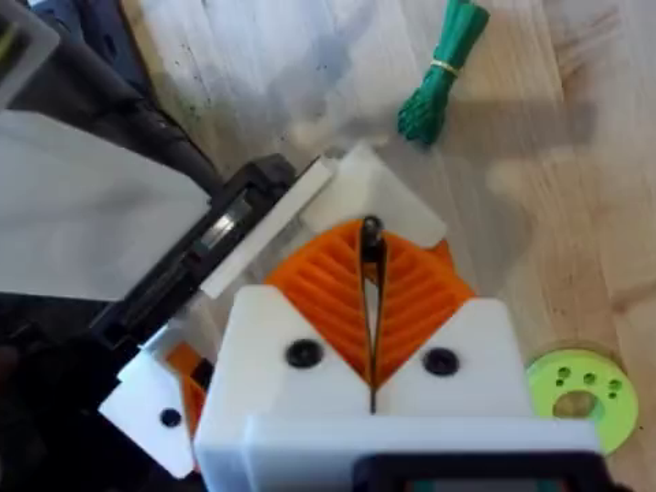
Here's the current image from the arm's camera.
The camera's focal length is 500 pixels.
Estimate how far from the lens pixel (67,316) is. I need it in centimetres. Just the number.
131.3
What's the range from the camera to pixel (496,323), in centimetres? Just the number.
15.2
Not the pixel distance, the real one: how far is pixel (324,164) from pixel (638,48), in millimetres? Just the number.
271
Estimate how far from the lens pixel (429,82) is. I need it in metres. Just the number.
0.334
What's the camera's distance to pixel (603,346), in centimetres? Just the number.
37.6
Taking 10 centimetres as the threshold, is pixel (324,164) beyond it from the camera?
Yes.
